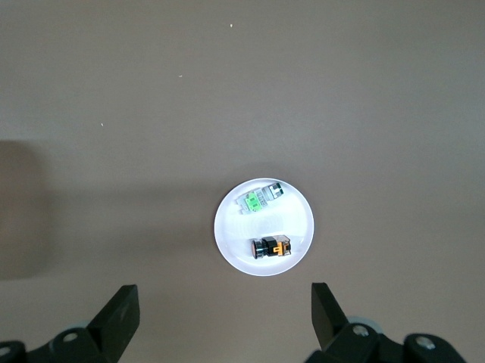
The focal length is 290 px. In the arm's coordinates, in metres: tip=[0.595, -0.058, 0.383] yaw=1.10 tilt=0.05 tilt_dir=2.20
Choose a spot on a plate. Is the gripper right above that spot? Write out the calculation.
Plate: pixel (289, 215)
Where the gripper would land: (231, 200)
Error right in the image ~ 0.107 m
Error up in the image ~ -0.032 m
Image right, in the arm's axes = (cos(yaw), sin(yaw)) = (cos(1.10), sin(1.10)) = (0.454, 0.891)
Image up, in the arm's axes = (-sin(yaw), cos(yaw)) = (-0.891, 0.454)
Move = error right * image right + error up * image up = 0.107 * (0.454, 0.891) + (-0.032) * (-0.891, 0.454) = (0.077, 0.081) m
Target = tip + move = (0.595, -0.058) + (0.077, 0.081) = (0.672, 0.023) m
Length of the move = sqrt(0.077**2 + 0.081**2) = 0.112 m
Lined up (within 0.02 m)? 0.112 >= 0.02, so no
